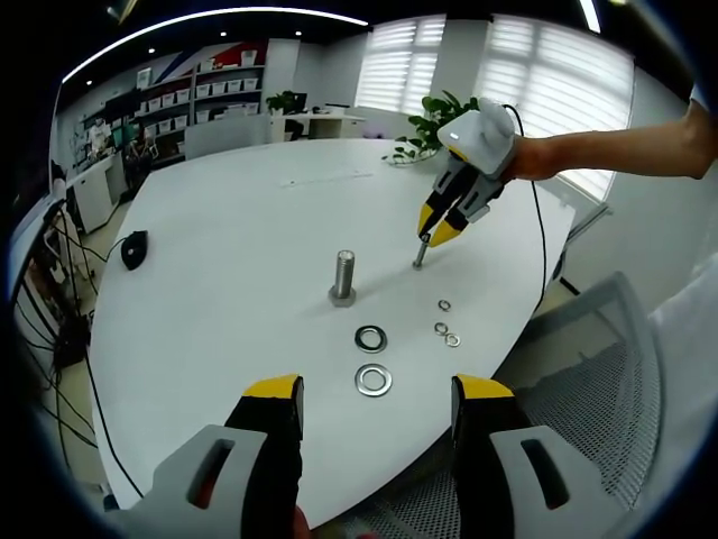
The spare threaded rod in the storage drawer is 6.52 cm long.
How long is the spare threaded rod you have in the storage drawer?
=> The spare threaded rod is 6.52 cm long.
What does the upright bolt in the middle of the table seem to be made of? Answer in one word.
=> Metal
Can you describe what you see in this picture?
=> A white table in a bright room holds bolts and metal rings, while a person's arm reaches in from the right with a yellow-tipped gripper and another pair of yellow-tipped jaws is open in the foreground.
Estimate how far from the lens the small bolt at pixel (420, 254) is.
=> 35 centimeters
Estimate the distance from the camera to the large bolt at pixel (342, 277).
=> 26 centimeters
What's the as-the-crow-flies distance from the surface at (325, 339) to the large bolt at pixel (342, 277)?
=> 7 centimeters
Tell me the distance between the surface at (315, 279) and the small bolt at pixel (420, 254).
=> 16 centimeters
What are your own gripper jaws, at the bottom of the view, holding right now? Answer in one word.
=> Nothing
